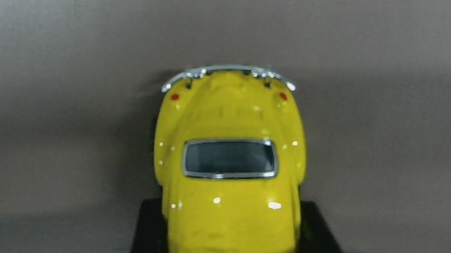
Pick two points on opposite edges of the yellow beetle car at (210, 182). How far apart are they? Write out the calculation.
Actual size: about 4.2 cm
Opposite edges: (158, 181), (298, 184)
Size in pixels = sqrt((298 - 158)^2 + (184 - 181)^2) = 140 px
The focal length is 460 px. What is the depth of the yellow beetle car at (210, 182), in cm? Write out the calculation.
Depth = focal length * actual size / size in pixels = 460 * 4.2 / 140 = 13.8 cm
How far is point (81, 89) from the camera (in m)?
0.16
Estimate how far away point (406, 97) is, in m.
0.15
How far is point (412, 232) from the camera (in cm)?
15.8
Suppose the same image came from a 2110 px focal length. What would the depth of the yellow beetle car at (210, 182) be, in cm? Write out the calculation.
Depth = focal length * actual size / size in pixels = 2110 * 4.2 / 140 = 63.3 cm
